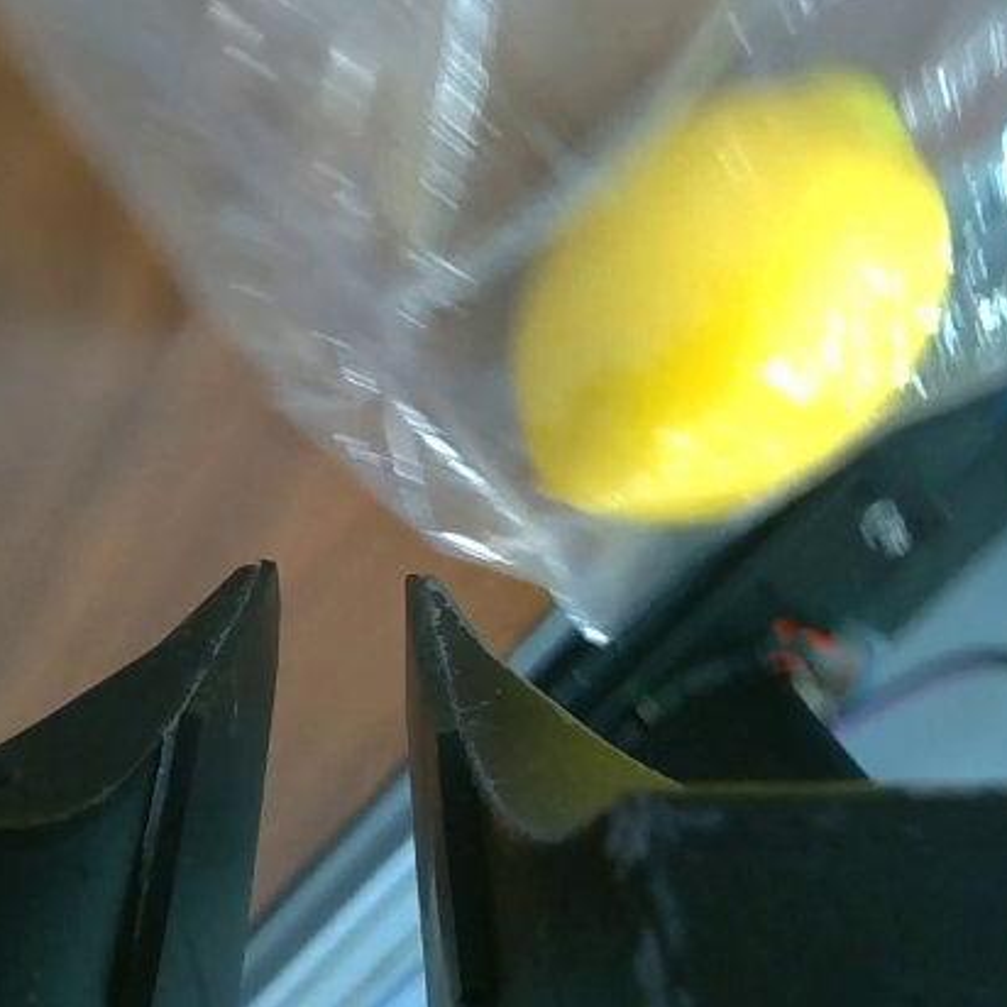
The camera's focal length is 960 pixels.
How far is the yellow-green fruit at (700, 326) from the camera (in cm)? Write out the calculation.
Physical size ≈ 8.6 cm
Edge pixels: (526, 443), (929, 174)
Size in the image = √((929 - 526)² + (443 - 174)²) = 485 px
Depth = focal length · physical size / size in the image = 960 · 8.6 / 485 = 17.0 cm
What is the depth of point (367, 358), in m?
0.20
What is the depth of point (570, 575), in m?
0.27
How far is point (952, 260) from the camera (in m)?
0.24
